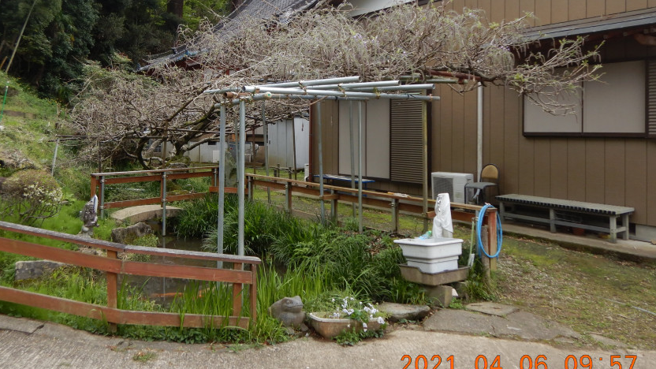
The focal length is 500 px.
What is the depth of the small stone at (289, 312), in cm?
431.2
